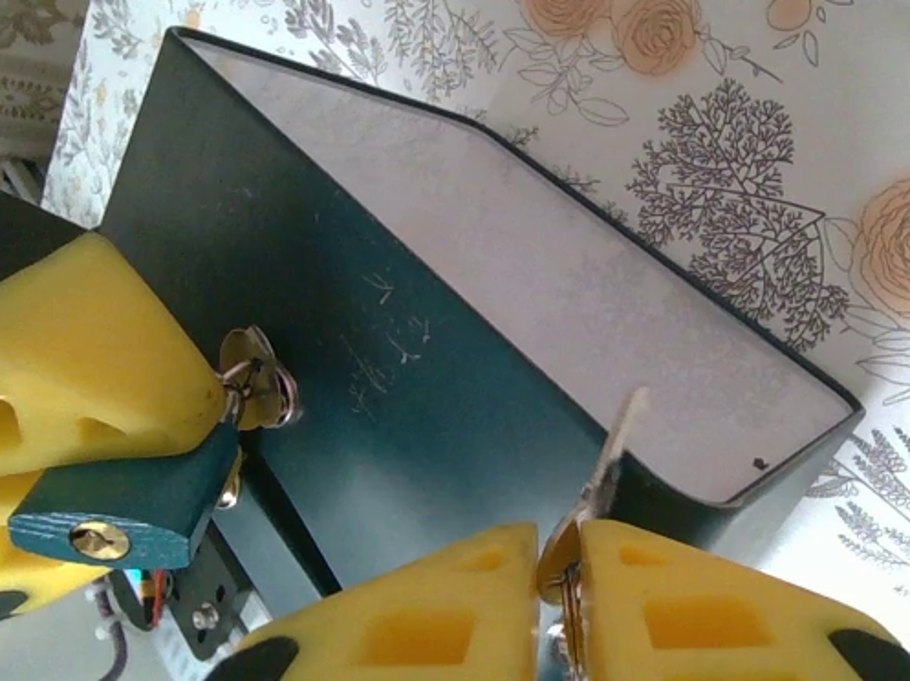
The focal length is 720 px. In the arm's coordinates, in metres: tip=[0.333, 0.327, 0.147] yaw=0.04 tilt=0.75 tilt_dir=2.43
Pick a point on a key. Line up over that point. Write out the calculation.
Key: pixel (606, 456)
Where the gripper would land: (617, 521)
Gap right in the picture: about 0.000 m
Gap up in the picture: about 0.010 m
Picture right, in the arm's axes = (cos(yaw), sin(yaw)) = (cos(0.04), sin(0.04)) = (0.999, 0.040)
Picture up, in the arm's axes = (-sin(yaw), cos(yaw)) = (-0.040, 0.999)
Move = gap right * picture right + gap up * picture up = 0.000 * (0.999, 0.040) + 0.010 * (-0.040, 0.999) = (0.000, 0.010) m
Goal = tip + move = (0.333, 0.327) + (0.000, 0.010) = (0.333, 0.337) m
Distance to move = sqrt(0.000^2 + 0.010^2) = 0.010 m
Already lined up (within 0.02 m)? 0.010 < 0.02, so yes
